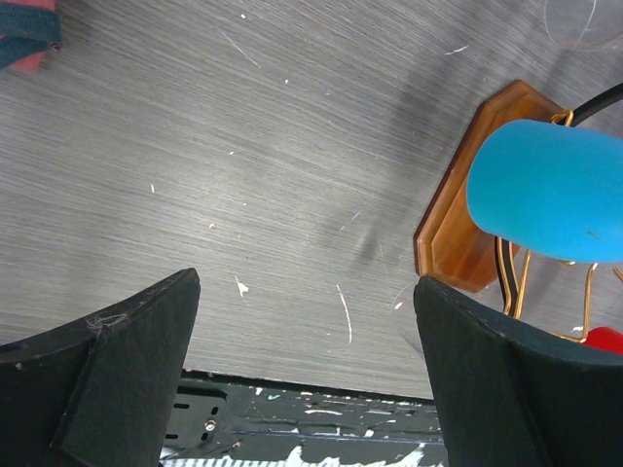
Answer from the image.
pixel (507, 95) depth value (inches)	14.2
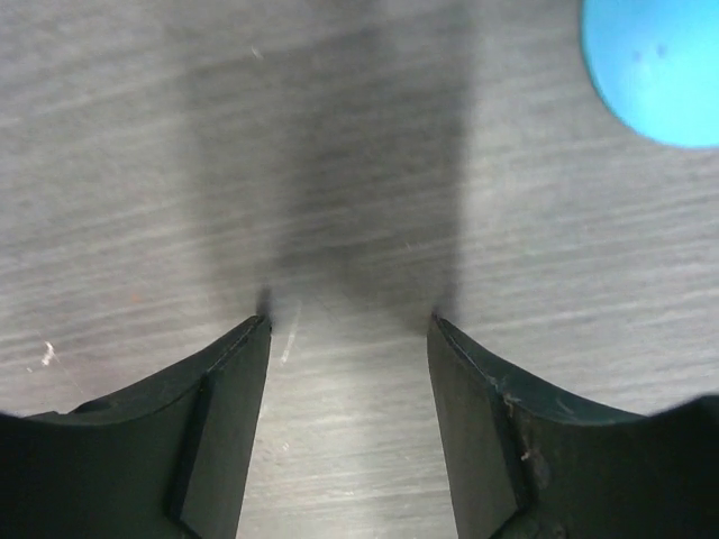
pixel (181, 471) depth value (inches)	2.9
